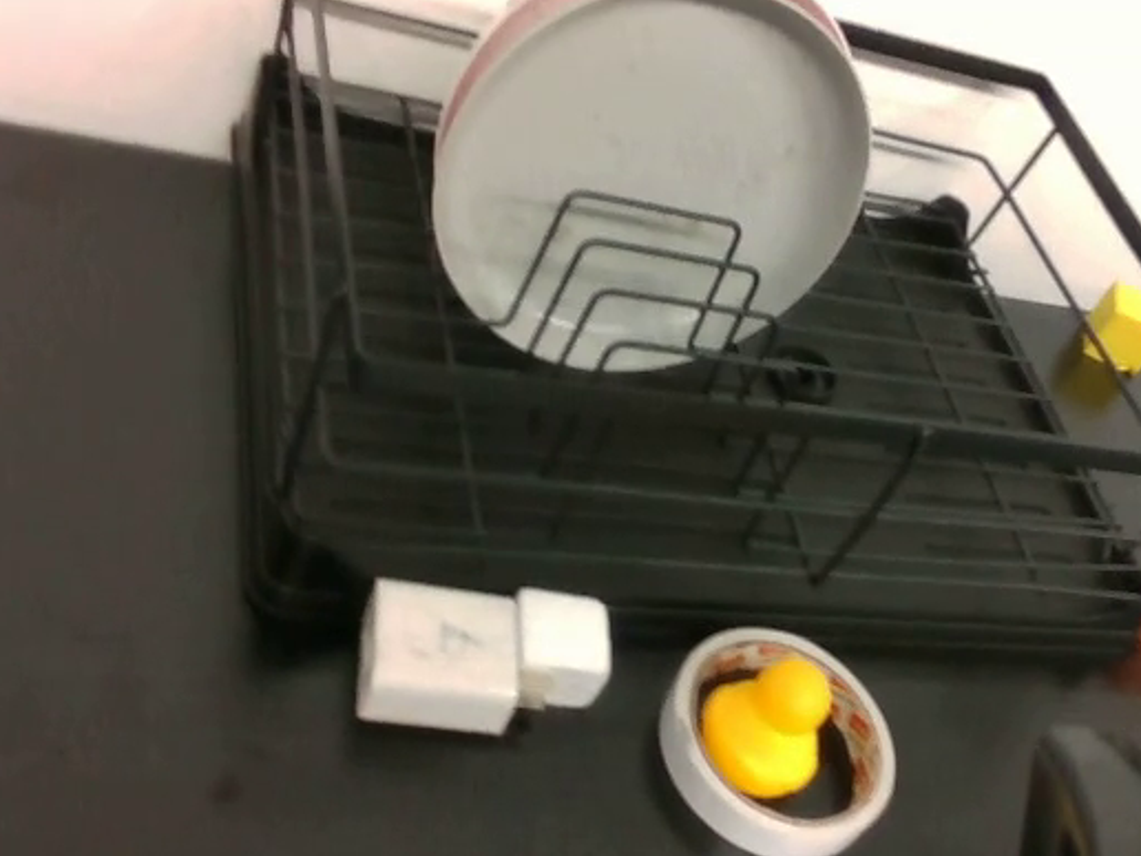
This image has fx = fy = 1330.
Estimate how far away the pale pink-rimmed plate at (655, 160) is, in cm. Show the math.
Real size: about 19.0 cm
Opposite edges: (434, 160), (867, 160)
Size in the image = 867 - 434 = 433 px
Depth = focal length * real size / size in the image = 1330 * 19.0 / 433 = 58.4 cm
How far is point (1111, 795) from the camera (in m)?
0.098
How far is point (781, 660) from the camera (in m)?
0.551
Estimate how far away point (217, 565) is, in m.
0.518
